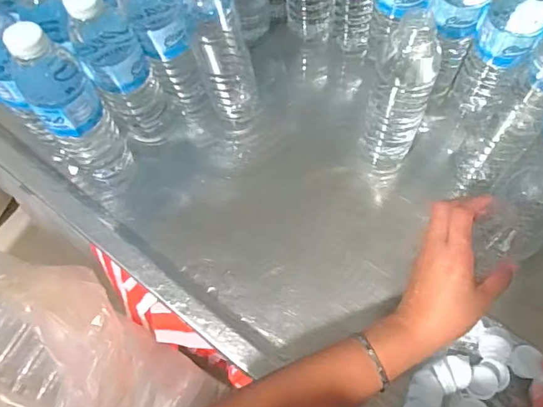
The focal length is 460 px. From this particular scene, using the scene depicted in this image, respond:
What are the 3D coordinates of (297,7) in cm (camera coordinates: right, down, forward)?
(3.6, -26.4, 62.1)

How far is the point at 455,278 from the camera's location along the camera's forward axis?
378 mm

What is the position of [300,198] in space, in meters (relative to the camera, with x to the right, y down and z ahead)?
(0.037, -0.007, 0.579)

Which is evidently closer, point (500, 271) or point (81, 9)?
point (500, 271)

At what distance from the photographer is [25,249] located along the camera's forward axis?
1543 mm

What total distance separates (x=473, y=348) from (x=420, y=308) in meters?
0.121

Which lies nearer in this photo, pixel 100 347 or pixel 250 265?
pixel 250 265

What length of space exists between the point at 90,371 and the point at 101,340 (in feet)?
0.174

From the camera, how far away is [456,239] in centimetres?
38.3

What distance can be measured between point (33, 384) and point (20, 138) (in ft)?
2.235

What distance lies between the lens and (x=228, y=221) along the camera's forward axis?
57.0cm

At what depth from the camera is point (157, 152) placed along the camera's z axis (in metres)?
0.613

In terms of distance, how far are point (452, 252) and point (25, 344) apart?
3.496ft

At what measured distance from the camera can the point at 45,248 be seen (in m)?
1.574

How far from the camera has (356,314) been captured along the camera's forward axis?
49.7 cm

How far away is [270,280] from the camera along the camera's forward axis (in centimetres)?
53.2

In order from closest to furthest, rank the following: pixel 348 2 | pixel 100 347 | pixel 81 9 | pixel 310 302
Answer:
pixel 81 9 → pixel 310 302 → pixel 348 2 → pixel 100 347

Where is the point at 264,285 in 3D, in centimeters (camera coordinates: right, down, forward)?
(-0.8, 9.4, 52.8)

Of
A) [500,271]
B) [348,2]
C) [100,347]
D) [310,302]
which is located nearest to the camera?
[500,271]

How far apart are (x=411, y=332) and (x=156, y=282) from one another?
279 mm

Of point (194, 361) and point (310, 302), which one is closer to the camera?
point (310, 302)

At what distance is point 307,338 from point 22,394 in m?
0.832

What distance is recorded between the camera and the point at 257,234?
22.16 inches
